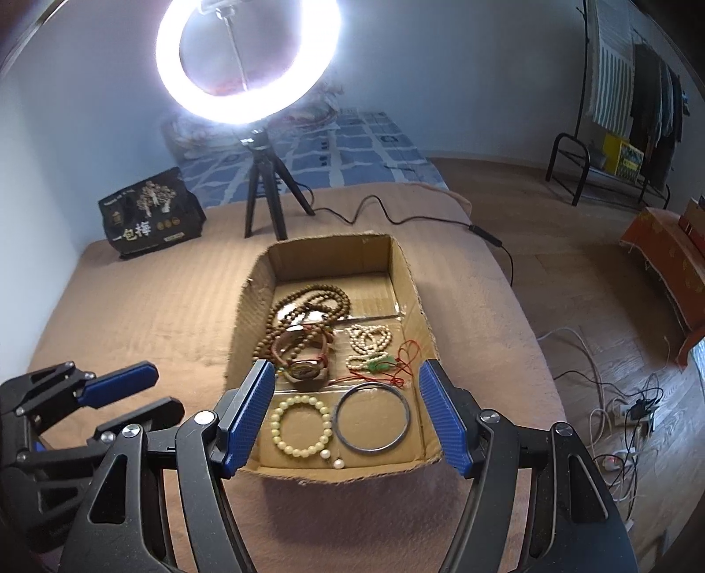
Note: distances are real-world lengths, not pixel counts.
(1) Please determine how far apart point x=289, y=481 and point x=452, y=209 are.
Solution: About 0.505 m, straight-line.
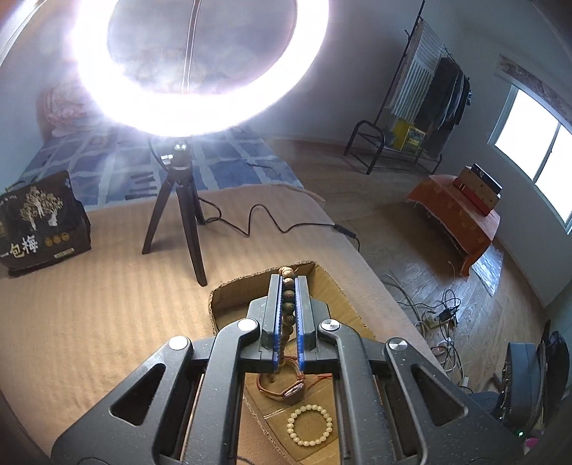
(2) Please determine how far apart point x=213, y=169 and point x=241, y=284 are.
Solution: About 0.397 m, straight-line.
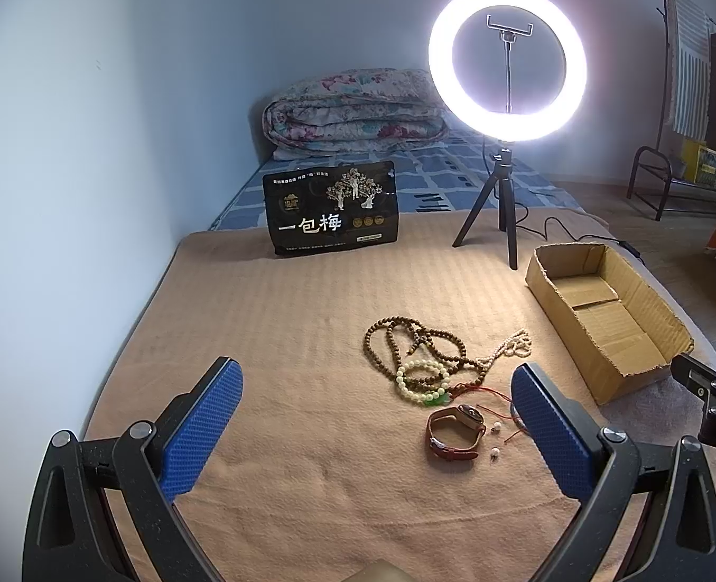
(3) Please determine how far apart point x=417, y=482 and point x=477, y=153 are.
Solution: About 1.184 m, straight-line.
